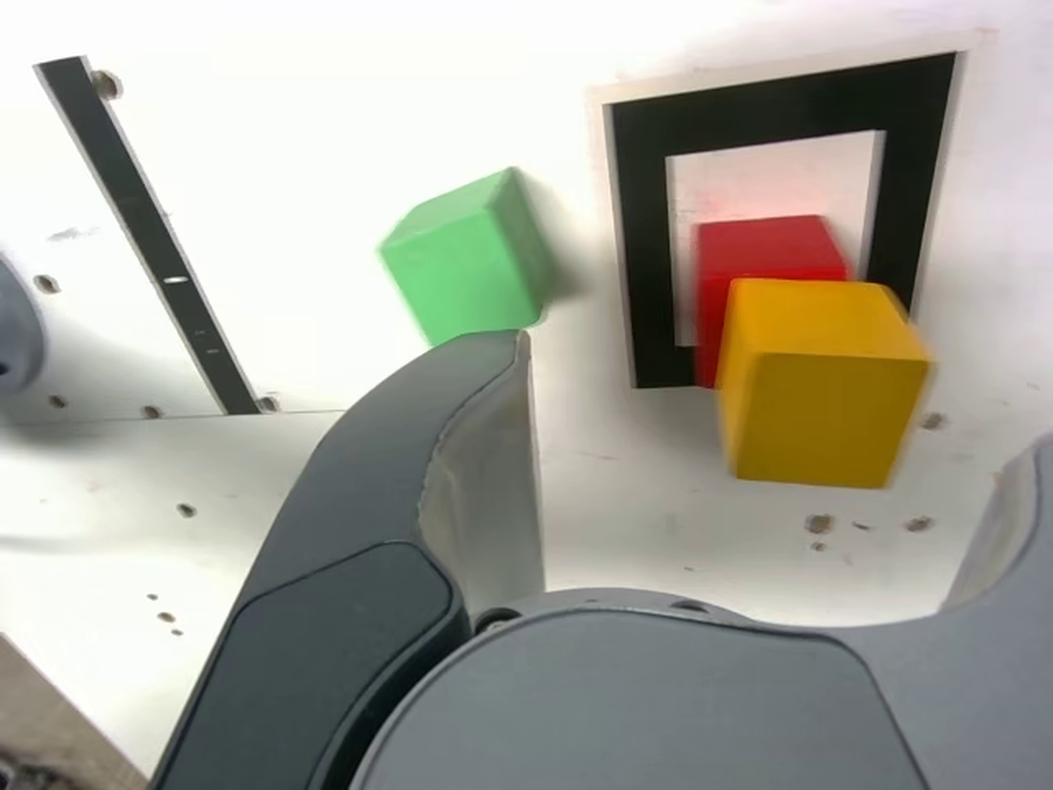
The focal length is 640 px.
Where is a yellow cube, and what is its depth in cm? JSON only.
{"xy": [825, 361], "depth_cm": 14.8}
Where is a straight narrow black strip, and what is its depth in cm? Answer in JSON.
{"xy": [92, 127], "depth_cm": 22.8}
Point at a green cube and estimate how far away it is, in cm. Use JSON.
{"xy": [466, 259], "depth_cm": 19.1}
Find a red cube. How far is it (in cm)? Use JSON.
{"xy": [780, 247], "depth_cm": 19.0}
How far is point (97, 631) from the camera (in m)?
0.44
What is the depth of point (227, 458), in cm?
31.8
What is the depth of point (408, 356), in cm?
26.4
